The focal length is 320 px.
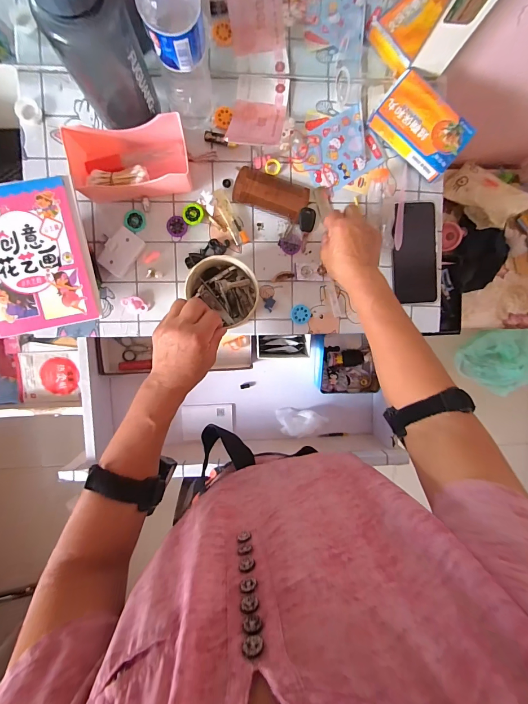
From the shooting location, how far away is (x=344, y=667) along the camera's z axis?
17.1cm

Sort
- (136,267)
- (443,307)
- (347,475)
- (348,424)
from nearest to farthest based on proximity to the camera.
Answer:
(347,475) < (136,267) < (348,424) < (443,307)

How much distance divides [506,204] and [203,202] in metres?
0.718

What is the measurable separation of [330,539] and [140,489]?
21.2cm

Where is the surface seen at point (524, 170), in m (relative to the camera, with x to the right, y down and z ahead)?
(0.660, -0.460, 0.806)

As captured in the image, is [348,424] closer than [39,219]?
No

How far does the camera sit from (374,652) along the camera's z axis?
0.175 metres

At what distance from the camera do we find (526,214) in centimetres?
83.2

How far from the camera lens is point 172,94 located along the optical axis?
434 mm

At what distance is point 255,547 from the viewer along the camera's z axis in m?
0.266

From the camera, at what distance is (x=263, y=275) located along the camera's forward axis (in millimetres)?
498

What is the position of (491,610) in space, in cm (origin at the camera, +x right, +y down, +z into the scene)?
(13.0, 14.8, 18.3)

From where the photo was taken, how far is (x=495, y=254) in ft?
2.641

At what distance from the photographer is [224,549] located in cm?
26.8

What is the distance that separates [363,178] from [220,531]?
52.4 centimetres

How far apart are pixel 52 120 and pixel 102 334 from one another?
0.319 meters

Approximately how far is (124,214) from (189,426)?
15.66 inches

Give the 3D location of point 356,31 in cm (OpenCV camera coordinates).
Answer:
(14.3, -49.6, 49.4)

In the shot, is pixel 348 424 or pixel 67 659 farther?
pixel 348 424

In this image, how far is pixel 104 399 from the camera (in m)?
0.596

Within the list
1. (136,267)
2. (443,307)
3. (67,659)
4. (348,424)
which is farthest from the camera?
(443,307)

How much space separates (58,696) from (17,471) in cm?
209.6

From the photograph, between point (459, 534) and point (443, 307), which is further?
point (443, 307)
